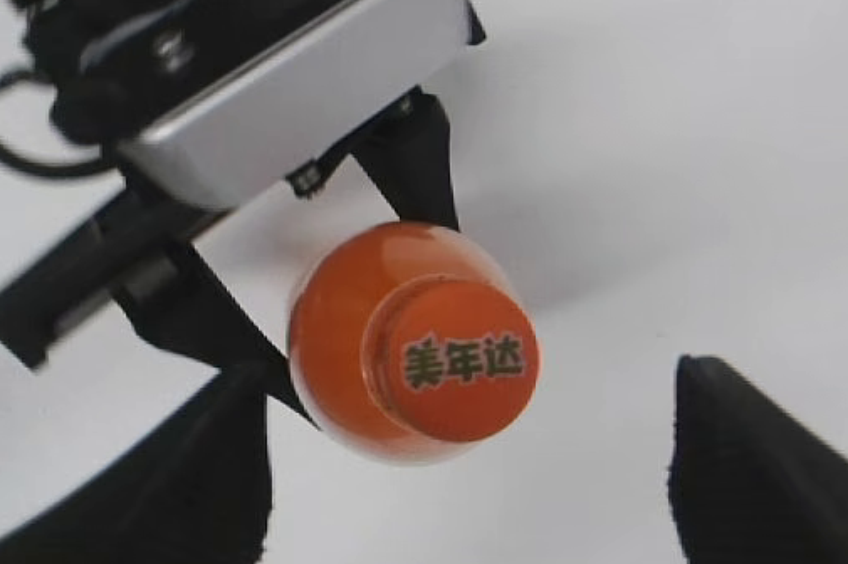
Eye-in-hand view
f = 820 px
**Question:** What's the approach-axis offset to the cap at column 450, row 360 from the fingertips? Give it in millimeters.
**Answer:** The cap at column 450, row 360: 27 mm.

